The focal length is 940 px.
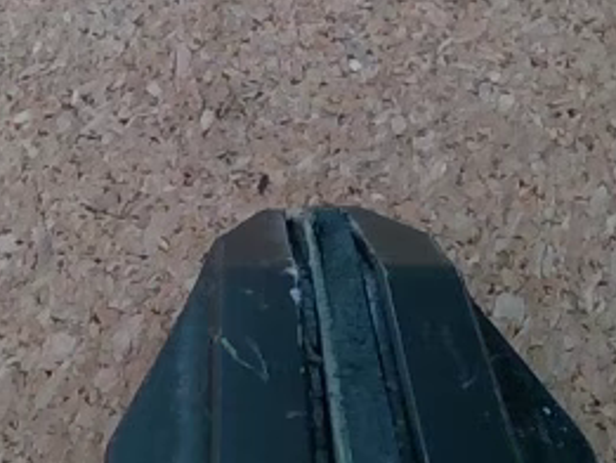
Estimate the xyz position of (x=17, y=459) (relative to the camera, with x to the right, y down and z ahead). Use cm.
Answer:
(-3.2, 2.5, 10.1)

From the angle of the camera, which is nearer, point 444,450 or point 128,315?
point 444,450

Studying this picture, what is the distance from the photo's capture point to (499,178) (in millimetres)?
113

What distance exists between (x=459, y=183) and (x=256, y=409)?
55 mm

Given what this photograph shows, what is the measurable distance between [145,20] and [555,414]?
0.078 meters

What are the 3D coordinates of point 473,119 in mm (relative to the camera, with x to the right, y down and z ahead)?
(20, -14, 116)

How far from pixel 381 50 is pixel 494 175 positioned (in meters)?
0.022

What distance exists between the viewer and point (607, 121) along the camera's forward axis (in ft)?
0.378

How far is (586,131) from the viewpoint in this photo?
0.115 meters

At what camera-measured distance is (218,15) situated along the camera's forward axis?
123mm

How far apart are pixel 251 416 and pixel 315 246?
0.024 m

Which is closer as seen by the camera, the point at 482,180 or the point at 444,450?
the point at 444,450

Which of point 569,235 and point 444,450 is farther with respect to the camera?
point 569,235

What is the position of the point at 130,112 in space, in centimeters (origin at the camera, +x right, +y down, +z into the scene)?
(-2.3, -1.5, 11.7)

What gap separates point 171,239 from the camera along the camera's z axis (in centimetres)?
11.0

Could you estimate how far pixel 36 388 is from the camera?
104mm

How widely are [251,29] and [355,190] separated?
0.089 ft

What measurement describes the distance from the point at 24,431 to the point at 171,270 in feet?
0.079

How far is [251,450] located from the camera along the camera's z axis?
63mm

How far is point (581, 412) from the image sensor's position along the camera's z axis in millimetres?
102

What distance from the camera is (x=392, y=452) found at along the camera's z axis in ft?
0.211
